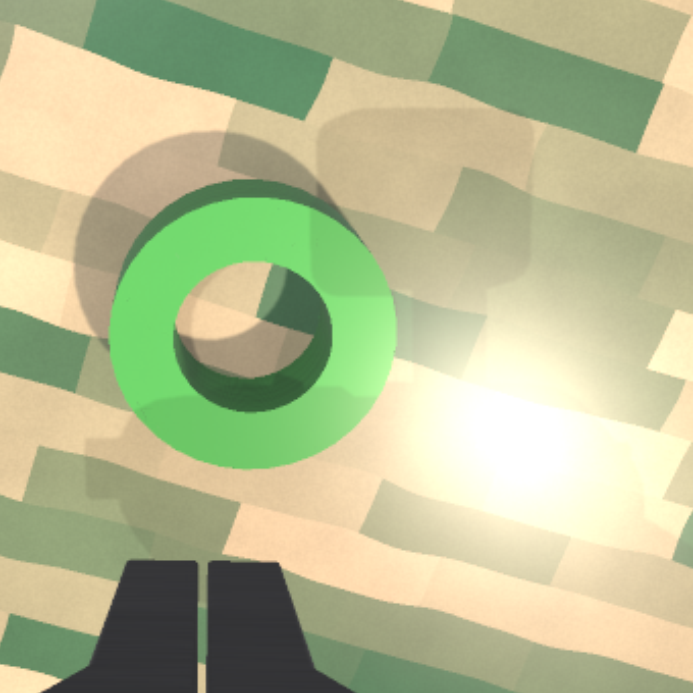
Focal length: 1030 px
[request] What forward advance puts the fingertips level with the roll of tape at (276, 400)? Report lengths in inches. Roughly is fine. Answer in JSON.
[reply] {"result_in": 4}
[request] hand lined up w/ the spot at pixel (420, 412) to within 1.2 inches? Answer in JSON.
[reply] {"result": false}
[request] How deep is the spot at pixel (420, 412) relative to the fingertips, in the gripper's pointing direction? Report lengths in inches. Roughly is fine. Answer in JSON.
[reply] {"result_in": 5}
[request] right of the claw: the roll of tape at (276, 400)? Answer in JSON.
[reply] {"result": true}
